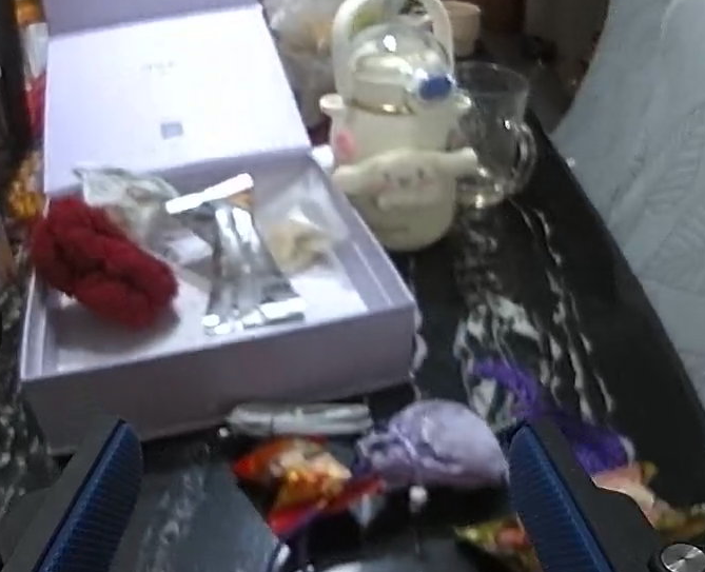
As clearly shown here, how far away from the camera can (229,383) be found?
1.143 ft

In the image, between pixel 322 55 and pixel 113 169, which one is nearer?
pixel 113 169

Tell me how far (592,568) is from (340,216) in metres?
0.403

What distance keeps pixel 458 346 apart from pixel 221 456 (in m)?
0.168

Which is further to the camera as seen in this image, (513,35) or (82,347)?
(513,35)

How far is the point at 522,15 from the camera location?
12.526 ft

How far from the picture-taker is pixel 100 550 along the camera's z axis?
0.089 m

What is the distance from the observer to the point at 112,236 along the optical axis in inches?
16.21

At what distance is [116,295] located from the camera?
387 millimetres

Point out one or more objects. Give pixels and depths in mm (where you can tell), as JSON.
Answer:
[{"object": "lilac pouch", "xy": [430, 448], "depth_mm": 299}, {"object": "open box", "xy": [224, 367], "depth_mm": 341}, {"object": "cable", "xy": [304, 416]}]

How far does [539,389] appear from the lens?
382 mm

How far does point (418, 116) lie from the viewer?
0.433m

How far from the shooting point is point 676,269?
55.0 cm

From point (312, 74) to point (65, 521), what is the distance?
0.638 m

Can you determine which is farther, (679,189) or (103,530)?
(679,189)

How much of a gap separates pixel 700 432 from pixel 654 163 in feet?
1.132

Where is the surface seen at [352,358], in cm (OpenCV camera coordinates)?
(0.0, 4.1, 36.6)

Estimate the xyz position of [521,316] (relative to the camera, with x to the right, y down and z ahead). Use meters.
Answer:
(0.117, 0.022, 0.442)
